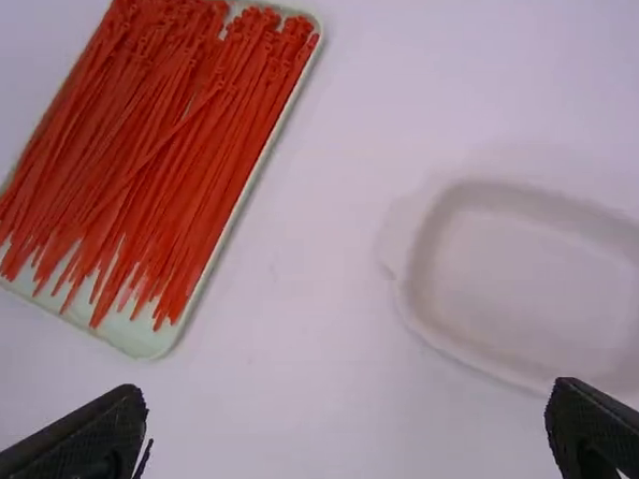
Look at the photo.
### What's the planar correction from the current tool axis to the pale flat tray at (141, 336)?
185 mm to the left / 161 mm down

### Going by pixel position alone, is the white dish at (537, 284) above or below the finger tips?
above

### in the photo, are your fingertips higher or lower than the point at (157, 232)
lower

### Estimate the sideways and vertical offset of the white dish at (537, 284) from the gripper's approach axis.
150 mm to the right / 96 mm down

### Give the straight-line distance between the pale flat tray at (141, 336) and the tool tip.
339 mm

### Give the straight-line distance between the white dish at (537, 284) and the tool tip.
281 mm

